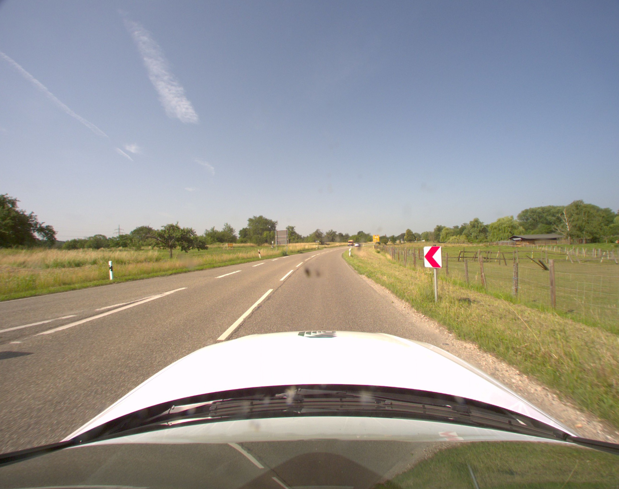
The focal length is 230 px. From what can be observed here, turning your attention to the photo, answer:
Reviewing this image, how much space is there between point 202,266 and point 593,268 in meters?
31.1

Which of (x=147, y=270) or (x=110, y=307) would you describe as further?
(x=147, y=270)

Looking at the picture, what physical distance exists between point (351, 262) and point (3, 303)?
16.0 metres

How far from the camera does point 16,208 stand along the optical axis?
3173 cm

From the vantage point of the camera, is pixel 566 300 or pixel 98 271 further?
pixel 98 271

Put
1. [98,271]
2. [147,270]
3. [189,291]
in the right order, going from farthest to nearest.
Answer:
[147,270] → [98,271] → [189,291]

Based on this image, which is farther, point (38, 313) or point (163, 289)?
point (163, 289)

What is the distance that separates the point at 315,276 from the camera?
1074 centimetres

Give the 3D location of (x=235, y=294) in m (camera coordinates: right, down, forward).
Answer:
(-2.47, 1.58, 7.30)

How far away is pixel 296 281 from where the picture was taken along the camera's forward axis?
9.40 metres

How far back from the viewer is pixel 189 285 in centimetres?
892

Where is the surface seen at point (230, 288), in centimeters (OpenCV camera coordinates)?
(-293, 159, 815)

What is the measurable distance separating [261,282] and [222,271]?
5.60 m

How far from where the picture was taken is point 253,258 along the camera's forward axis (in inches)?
928

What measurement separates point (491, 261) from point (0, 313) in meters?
34.0

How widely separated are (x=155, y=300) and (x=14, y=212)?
132ft

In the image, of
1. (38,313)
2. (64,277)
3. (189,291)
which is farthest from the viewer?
(64,277)

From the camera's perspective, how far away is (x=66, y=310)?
5.75 m

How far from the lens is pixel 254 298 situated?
6551 mm

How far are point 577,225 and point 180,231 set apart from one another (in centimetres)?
10712

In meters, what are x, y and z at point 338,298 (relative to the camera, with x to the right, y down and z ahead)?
(0.69, 1.51, 6.47)

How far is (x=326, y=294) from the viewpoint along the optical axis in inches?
277

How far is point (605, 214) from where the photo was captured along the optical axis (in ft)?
230
